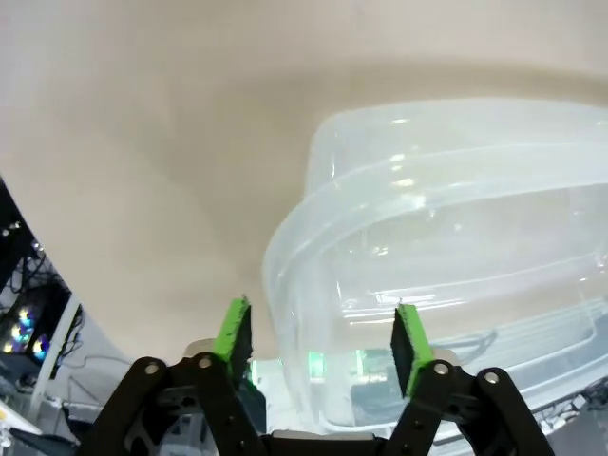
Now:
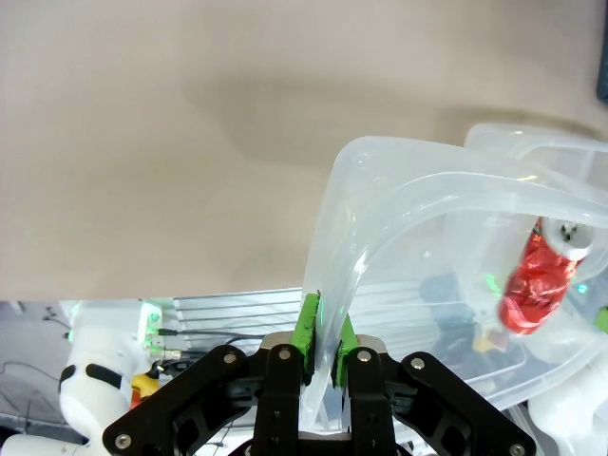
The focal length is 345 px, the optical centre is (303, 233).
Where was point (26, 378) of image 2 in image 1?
[111, 371]
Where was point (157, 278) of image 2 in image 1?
[459, 317]
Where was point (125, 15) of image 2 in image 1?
out of view
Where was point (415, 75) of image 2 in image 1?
out of view
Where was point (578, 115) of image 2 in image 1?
out of view
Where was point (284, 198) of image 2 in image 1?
out of view
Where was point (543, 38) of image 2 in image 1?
out of view
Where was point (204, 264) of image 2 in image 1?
[521, 293]
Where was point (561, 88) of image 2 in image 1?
out of view
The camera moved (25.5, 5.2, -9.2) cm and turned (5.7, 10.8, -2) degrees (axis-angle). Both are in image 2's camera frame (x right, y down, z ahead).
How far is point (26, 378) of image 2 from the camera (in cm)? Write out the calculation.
In image 1: (111, 371)
Lens distortion: too large to triangulate
Depth ≈ 169.5 cm
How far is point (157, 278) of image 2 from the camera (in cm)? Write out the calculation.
In image 1: (459, 317)
Lens distortion: too large to triangulate
Depth ≈ 38.2 cm
